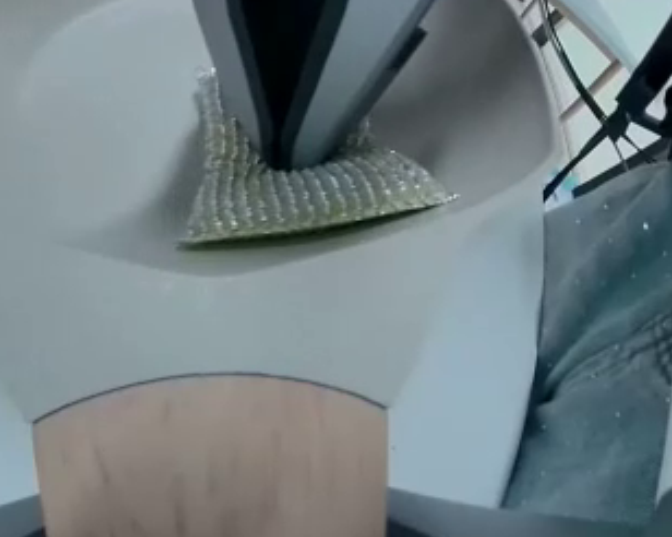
| depth of the point at 273,127 (cm) | 13 |
| estimated depth of the scrubber at 308,193 (cm) | 12 |
| closer: the point at 258,147 or the point at 450,490 | point at 258,147 |
| the point at 328,101 z-depth (cm) | 12 |
| nearer of the point at 348,12 and the point at 430,444 | point at 348,12 |
| distance camera to the point at 374,77 (cm) | 11 |
| the point at 258,147 / the scrubber at 308,193 distance (cm) | 4 |
